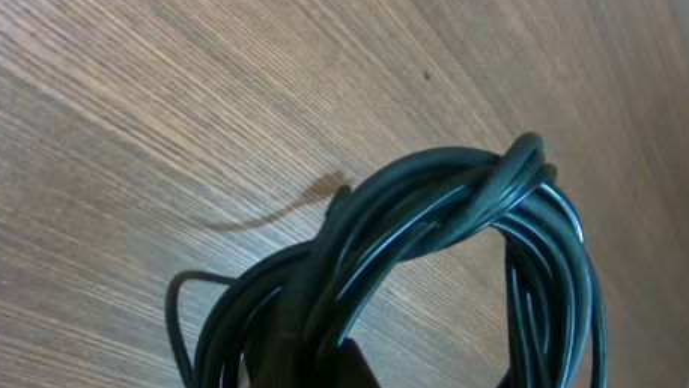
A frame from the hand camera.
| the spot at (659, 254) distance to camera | 57.3 centimeters |
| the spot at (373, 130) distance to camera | 28.2 centimeters |
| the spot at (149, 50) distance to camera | 20.1 centimeters |
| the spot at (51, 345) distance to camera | 19.7 centimeters |
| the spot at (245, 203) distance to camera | 24.1 centimeters |
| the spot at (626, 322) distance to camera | 54.8 centimeters |
